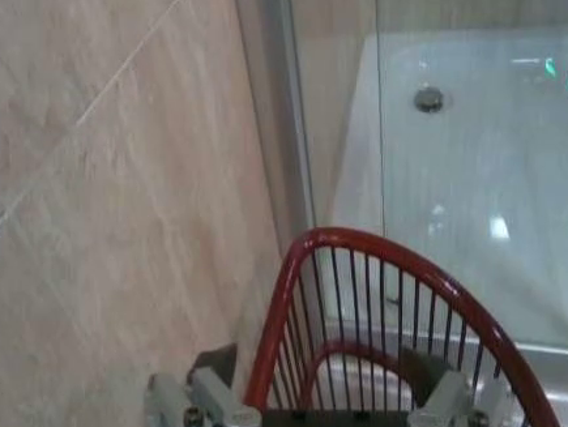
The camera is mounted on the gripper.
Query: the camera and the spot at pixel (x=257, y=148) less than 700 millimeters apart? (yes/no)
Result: Yes.
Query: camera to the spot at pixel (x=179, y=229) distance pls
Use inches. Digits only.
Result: 10.5
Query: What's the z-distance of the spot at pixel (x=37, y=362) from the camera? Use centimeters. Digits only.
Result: 17.3
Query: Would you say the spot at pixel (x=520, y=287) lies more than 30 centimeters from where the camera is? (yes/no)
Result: Yes.
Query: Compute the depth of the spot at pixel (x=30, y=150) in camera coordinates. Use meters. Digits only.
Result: 0.165
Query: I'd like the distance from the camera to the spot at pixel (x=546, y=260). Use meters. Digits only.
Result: 0.451
